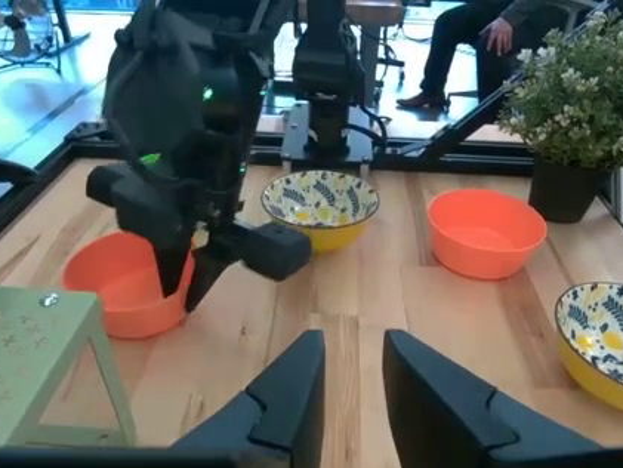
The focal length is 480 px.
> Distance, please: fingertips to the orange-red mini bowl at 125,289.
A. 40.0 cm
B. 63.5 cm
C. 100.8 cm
A. 40.0 cm
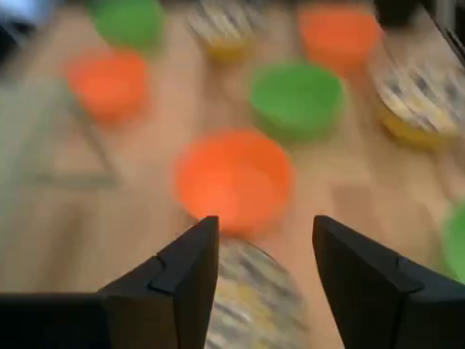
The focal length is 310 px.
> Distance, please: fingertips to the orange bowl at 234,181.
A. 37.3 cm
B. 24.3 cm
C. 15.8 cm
B. 24.3 cm
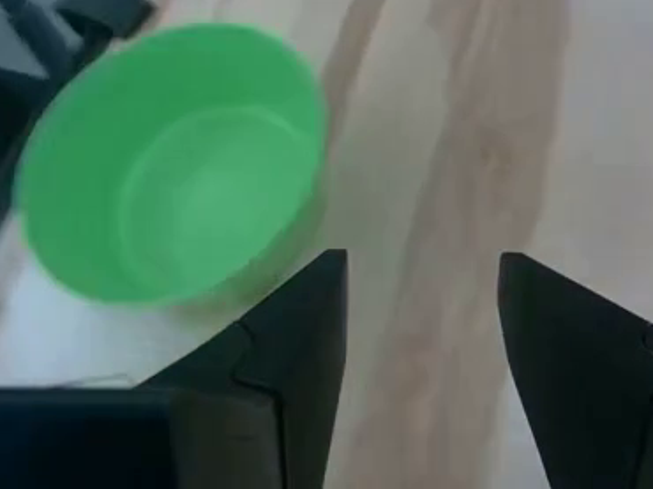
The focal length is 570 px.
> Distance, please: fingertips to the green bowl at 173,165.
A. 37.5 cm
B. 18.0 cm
B. 18.0 cm
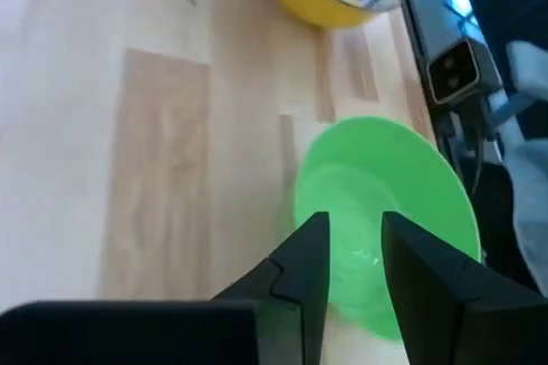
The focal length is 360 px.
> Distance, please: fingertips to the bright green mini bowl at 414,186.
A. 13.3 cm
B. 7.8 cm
A. 13.3 cm
